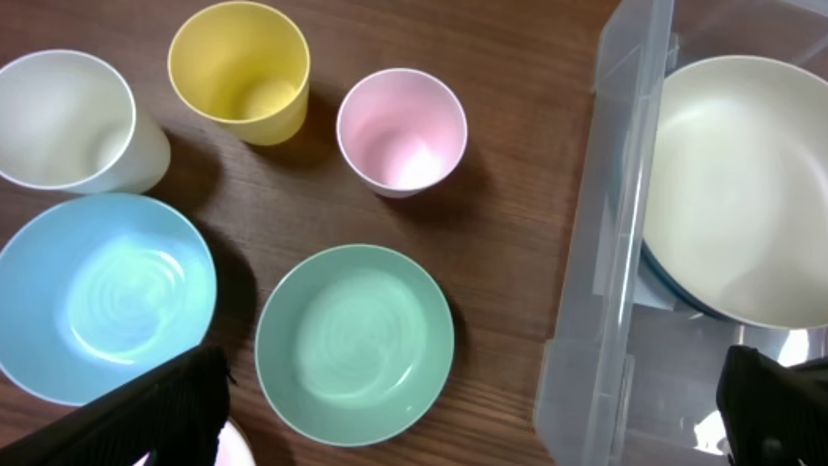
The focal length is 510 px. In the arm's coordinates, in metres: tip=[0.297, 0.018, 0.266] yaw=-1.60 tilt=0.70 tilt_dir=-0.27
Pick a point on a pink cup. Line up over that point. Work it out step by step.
Pink cup: at (401, 122)
Going straight down, the gripper lands at: (399, 319)
Error right in the image ≈ -0.005 m
Error up in the image ≈ 0.140 m
Image right, in the arm's axes = (cos(yaw), sin(yaw)) = (cos(-1.60), sin(-1.60)) = (-0.029, -1.000)
Image up, in the arm's axes = (-sin(yaw), cos(yaw)) = (1.000, -0.029)
Move = error right * image right + error up * image up = -0.005 * (-0.029, -1.000) + 0.140 * (1.000, -0.029) = (0.140, 0.001) m
Target = tip + move = (0.297, 0.018) + (0.140, 0.001) = (0.437, 0.019) m
Distance to move = sqrt(0.140^2 + 0.001^2) = 0.140 m
Already lined up (within 0.02 m)? 0.140 >= 0.02, so no
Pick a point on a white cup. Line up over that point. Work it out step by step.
White cup: at (68, 138)
Going straight down, the gripper lands at: (399, 319)
Error right in the image ≈ -0.213 m
Error up in the image ≈ 0.110 m
Image right, in the arm's axes = (cos(yaw), sin(yaw)) = (cos(-1.60), sin(-1.60)) = (-0.029, -1.000)
Image up, in the arm's axes = (-sin(yaw), cos(yaw)) = (1.000, -0.029)
Move = error right * image right + error up * image up = -0.213 * (-0.029, -1.000) + 0.110 * (1.000, -0.029) = (0.116, 0.210) m
Target = tip + move = (0.297, 0.018) + (0.116, 0.210) = (0.413, 0.228) m
Distance to move = sqrt(0.116^2 + 0.210^2) = 0.240 m
Already lined up (within 0.02 m)? 0.240 >= 0.02, so no
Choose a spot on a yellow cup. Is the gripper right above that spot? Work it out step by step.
Yellow cup: at (240, 59)
Going straight down, the gripper lands at: (399, 319)
Error right in the image ≈ -0.115 m
Error up in the image ≈ 0.171 m
Image right, in the arm's axes = (cos(yaw), sin(yaw)) = (cos(-1.60), sin(-1.60)) = (-0.029, -1.000)
Image up, in the arm's axes = (-sin(yaw), cos(yaw)) = (1.000, -0.029)
Move = error right * image right + error up * image up = -0.115 * (-0.029, -1.000) + 0.171 * (1.000, -0.029) = (0.174, 0.110) m
Target = tip + move = (0.297, 0.018) + (0.174, 0.110) = (0.471, 0.128) m
Distance to move = sqrt(0.174^2 + 0.110^2) = 0.206 m
Lined up (within 0.02 m)? 0.206 >= 0.02, so no
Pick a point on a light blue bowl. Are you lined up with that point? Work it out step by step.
Light blue bowl: at (100, 299)
Going straight down, the gripper lands at: (399, 319)
Error right in the image ≈ -0.191 m
Error up in the image ≈ 0.011 m
Image right, in the arm's axes = (cos(yaw), sin(yaw)) = (cos(-1.60), sin(-1.60)) = (-0.029, -1.000)
Image up, in the arm's axes = (-sin(yaw), cos(yaw)) = (1.000, -0.029)
Move = error right * image right + error up * image up = -0.191 * (-0.029, -1.000) + 0.011 * (1.000, -0.029) = (0.017, 0.191) m
Target = tip + move = (0.297, 0.018) + (0.017, 0.191) = (0.314, 0.209) m
Distance to move = sqrt(0.017^2 + 0.191^2) = 0.192 m
Lined up (within 0.02 m)? 0.192 >= 0.02, so no
